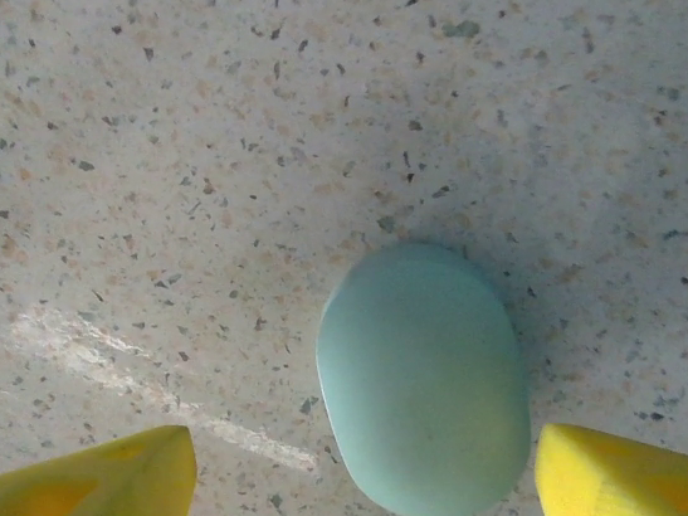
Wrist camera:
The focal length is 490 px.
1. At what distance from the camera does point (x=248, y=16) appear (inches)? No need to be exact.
about 4 inches
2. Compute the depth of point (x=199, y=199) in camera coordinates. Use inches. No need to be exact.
about 5 inches
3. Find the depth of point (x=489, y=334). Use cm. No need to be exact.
about 10 centimetres
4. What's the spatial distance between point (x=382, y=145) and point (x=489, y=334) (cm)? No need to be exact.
about 5 centimetres
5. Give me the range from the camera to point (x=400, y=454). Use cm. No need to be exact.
about 10 centimetres
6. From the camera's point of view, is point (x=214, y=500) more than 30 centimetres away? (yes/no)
no
